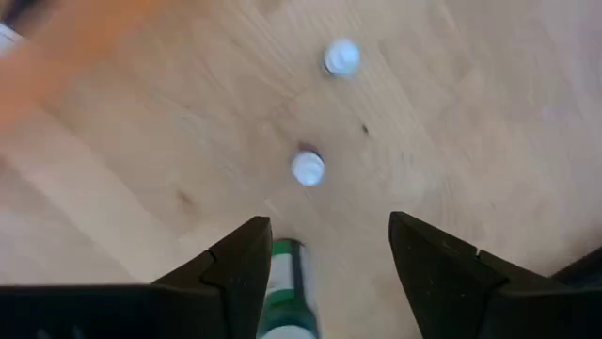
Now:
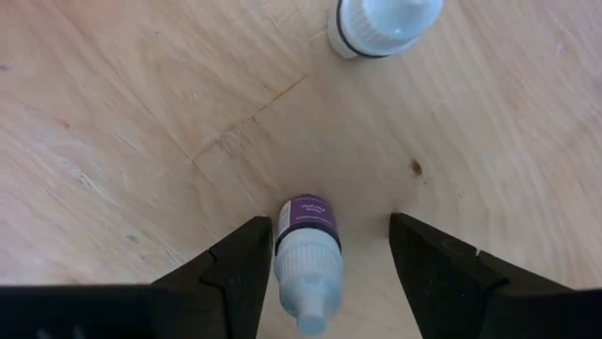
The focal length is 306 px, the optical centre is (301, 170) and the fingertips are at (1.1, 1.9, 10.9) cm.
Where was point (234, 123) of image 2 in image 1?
[275, 106]
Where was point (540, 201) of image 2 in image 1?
[428, 146]
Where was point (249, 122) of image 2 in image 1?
[282, 106]
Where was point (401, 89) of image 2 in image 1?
[354, 89]
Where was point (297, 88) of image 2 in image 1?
[306, 90]
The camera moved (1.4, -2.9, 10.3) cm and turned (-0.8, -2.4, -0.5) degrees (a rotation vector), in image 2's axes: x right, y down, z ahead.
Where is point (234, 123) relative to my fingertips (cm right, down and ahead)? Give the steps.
Same point in image 1: (275, 106)
Lens distortion: small
Corrected for the turn = (275, 106) rotated by (0.8, 2.4, 0.5) degrees = (288, 102)
Parallax in x = 288 - 234 = 54 px
Pixels from centre = 288 - 301 = -13 px
Depth = (focal length × move right - pixels from centre × move ahead) / parallax = (306 × 1.4 - (-13) × 10.3) / 54 = (428.4 - (-133.9)) / 54 = 562.3 / 54 = 10.4 cm
Right of the camera = (x - centre x) × depth / focal length = (234 - 301) × 10.4 / 306 = -2.3 cm
Down from the camera = (y - centre y) × depth / focal length = (123 - 170) × 10.4 / 306 = -1.6 cm
Offset = (right, down, depth) - fingertips = (-2.3, -1.6, 10.4) - (1.1, 1.9, 10.9) = (-3.4, -3.5, -0.5) cm
If I closed now, would that point be between the fingertips? no
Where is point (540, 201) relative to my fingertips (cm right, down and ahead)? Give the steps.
Same point in image 1: (428, 146)
Lens distortion: small
Corrected for the turn = (428, 146) rotated by (0.8, 2.4, 0.5) degrees = (444, 142)
Parallax in x = 444 - 540 = -96 px
Pixels from centre = 444 - 301 = 143 px
Depth = (focal length × move right - pixels from centre × move ahead) / parallax = (306 × 1.4 - 143 × 10.3) / (-96) = (428.4 - 1472.9) / (-96) = -1044.5 / (-96) = 10.9 cm
Right of the camera = (x - centre x) × depth / focal length = (540 - 301) × 10.9 / 306 = 8.5 cm
Down from the camera = (y - centre y) × depth / focal length = (201 - 170) × 10.9 / 306 = 1.1 cm
Offset = (right, down, depth) - fingertips = (8.5, 1.1, 10.9) - (1.1, 1.9, 10.9) = (7.4, -0.8, 0.0) cm
If I closed now, would that point be between the fingertips? no
